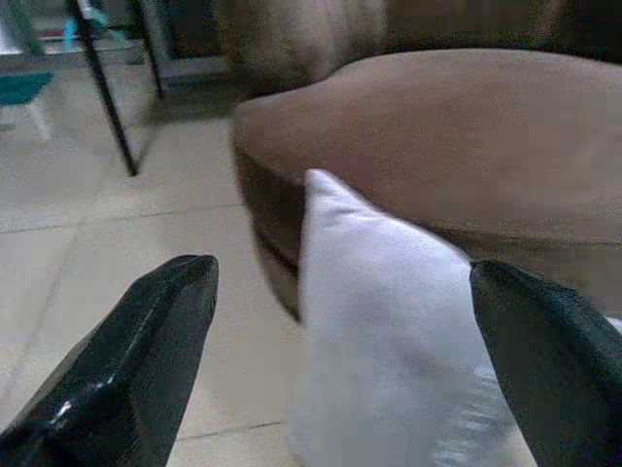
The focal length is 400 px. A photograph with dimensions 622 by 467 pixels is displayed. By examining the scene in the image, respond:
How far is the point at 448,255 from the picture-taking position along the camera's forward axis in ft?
0.991

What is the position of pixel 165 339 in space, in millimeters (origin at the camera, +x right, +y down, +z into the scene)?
(-26, 18, 68)

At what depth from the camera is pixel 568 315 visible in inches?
2.67

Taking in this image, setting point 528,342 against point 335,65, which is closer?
point 528,342

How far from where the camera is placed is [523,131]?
1.378 feet

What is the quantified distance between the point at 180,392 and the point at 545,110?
502 mm

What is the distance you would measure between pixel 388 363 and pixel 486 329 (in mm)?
223

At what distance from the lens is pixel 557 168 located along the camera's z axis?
15.22 inches

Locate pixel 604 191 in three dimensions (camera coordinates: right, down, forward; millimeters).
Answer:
(275, -43, 374)

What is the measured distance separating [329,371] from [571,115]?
0.387 metres

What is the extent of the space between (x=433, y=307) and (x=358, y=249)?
7.7cm

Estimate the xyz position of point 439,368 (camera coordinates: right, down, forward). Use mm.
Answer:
(87, 93, 278)

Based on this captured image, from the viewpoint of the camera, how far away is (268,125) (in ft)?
1.681

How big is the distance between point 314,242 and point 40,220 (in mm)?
885

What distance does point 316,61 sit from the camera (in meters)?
0.592

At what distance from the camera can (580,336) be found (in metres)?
0.064

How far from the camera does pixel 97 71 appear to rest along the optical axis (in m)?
0.902

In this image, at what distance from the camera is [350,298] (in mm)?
324

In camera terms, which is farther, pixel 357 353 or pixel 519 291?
pixel 357 353

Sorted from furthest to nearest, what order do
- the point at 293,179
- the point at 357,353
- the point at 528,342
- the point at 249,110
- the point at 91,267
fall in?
the point at 91,267
the point at 249,110
the point at 293,179
the point at 357,353
the point at 528,342

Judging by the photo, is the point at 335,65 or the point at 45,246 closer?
the point at 335,65

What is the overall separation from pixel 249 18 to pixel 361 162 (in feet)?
0.858

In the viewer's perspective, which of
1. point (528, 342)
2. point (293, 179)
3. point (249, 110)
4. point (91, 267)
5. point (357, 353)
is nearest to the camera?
point (528, 342)
